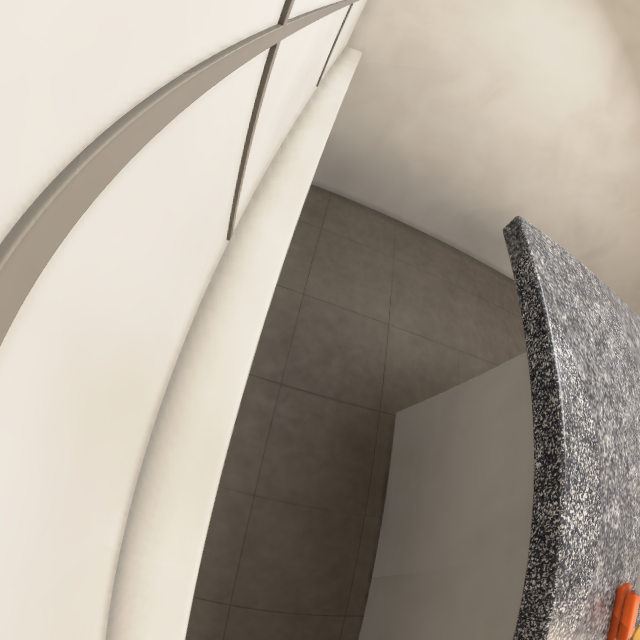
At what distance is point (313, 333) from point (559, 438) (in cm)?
109.3

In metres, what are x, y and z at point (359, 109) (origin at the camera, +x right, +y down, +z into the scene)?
(0.201, -1.071, 1.436)

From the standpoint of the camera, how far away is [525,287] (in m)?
0.707

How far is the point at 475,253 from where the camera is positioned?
2.110m

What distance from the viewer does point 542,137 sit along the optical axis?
1274mm

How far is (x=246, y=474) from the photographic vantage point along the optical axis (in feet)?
3.576

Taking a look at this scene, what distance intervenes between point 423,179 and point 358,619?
86.53 inches

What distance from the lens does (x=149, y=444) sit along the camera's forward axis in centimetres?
28.3

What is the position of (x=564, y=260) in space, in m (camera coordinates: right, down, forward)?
(0.741, -0.180, 0.798)

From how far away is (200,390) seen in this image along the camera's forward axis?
1.070ft

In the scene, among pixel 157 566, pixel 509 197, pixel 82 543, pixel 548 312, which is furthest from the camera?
pixel 509 197

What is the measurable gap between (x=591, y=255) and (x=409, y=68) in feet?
5.950

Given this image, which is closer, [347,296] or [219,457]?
[219,457]

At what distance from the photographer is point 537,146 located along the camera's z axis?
1329 mm

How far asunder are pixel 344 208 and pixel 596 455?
176.8 cm

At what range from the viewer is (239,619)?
31.92 inches

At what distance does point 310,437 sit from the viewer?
1234mm

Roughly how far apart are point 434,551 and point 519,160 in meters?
1.863

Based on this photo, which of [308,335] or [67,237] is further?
[308,335]

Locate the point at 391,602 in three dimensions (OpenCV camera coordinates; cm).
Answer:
(24.2, 95.7, 81.1)

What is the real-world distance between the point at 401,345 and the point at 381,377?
0.217 m

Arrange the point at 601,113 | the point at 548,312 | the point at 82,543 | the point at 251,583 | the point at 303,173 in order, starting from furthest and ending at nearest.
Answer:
the point at 601,113
the point at 251,583
the point at 548,312
the point at 303,173
the point at 82,543

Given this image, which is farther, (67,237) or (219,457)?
(219,457)
